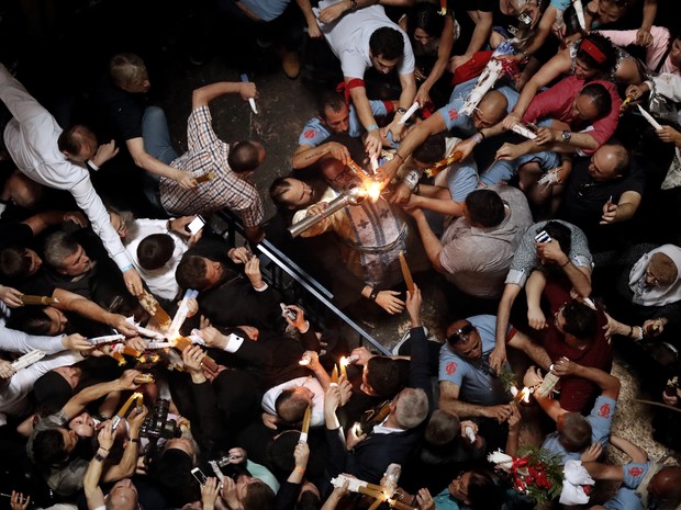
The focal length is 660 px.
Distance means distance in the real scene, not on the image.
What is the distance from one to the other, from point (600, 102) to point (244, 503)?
3.61 meters

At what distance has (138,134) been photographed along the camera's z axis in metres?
4.82

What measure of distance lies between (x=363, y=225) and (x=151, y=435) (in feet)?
6.81

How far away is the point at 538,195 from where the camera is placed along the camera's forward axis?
511cm

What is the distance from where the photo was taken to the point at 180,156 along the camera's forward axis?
17.0 feet

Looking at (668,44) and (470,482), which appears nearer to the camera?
(470,482)

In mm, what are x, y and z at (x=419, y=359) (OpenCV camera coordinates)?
(540, 718, 4527)

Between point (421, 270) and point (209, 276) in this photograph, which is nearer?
point (209, 276)

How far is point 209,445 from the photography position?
4641 millimetres

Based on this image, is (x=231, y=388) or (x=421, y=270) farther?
(x=421, y=270)

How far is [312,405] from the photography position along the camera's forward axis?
450 centimetres

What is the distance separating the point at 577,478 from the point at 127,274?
3.22 meters

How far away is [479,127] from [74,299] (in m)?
3.16

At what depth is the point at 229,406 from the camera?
4.45 m

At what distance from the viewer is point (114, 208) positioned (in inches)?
207

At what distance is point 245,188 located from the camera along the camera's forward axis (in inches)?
182

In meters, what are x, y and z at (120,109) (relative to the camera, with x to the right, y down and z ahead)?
(-1.60, -1.06, 4.79)

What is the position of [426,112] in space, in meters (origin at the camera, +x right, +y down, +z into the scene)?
(0.69, -1.14, 5.27)

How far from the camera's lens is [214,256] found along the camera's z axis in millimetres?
4809

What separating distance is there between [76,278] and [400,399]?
8.16ft

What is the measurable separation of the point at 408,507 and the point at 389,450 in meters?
0.38
